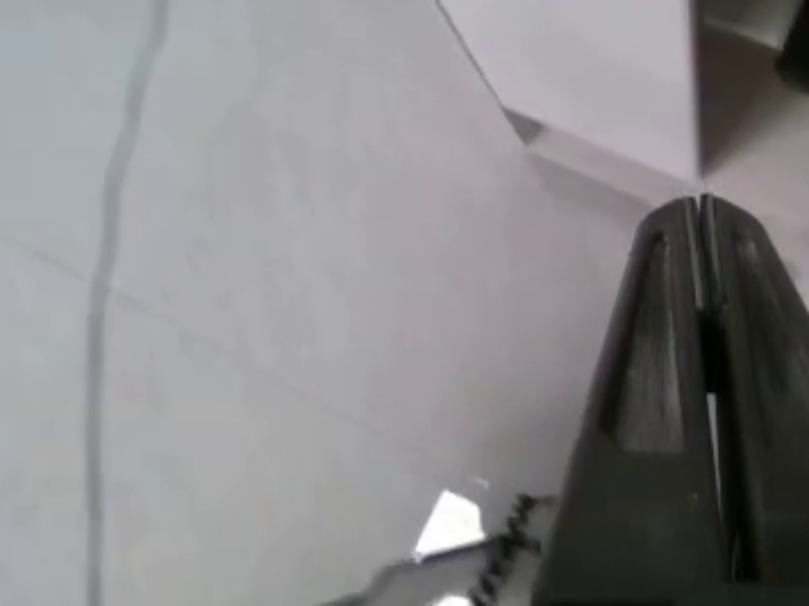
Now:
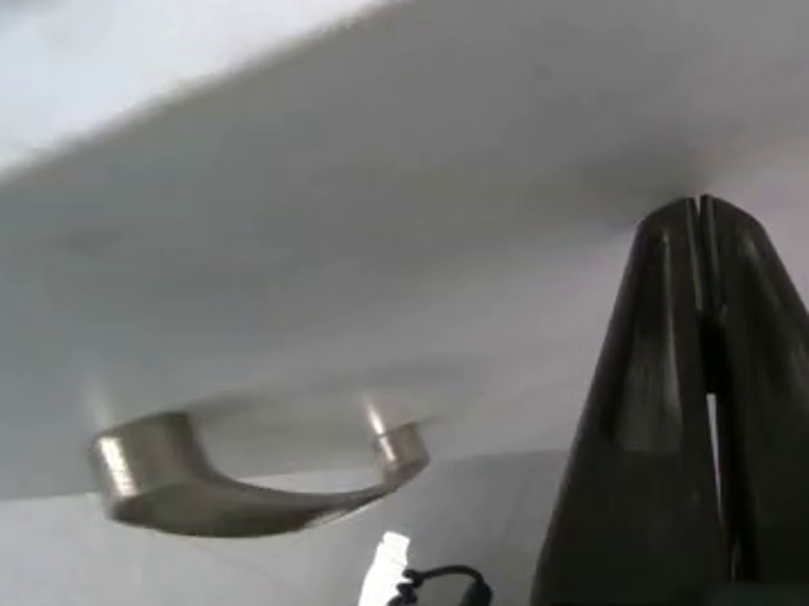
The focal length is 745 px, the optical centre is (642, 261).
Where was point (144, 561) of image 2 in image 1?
[316, 430]
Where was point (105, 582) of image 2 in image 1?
[285, 444]
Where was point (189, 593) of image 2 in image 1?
[352, 460]
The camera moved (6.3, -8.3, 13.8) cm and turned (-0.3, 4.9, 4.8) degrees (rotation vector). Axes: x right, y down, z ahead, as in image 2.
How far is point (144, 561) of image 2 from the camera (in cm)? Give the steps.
Match in image 1: (316, 430)
Lens distortion: small
Without the rotation = (316, 430) rotated by (0.3, -4.9, -4.8) degrees = (254, 463)
Parallax in x = 254 − 144 = 110 px
Pixels from centre = 254 − 642 = -388 px
Depth = (focal length × move right − pixels from centre × move ahead) ÷ parallax = (745 × 6.3 − (-388) × 13.8) ÷ 110 = (4693.5 − (-5354.4)) ÷ 110 = 10047.9 ÷ 110 = 91.3 cm
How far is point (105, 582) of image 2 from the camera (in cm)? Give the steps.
Match in image 1: (285, 444)
Lens distortion: small
Without the rotation = (285, 444) rotated by (0.3, -4.9, -4.8) degrees = (221, 481)
Parallax in x = 221 − 105 = 116 px
Pixels from centre = 221 − 642 = -421 px
Depth = (focal length × move right − pixels from centre × move ahead) ÷ parallax = (745 × 6.3 − (-421) × 13.8) ÷ 116 = (4693.5 − (-5809.8)) ÷ 116 = 10503.3 ÷ 116 = 90.5 cm
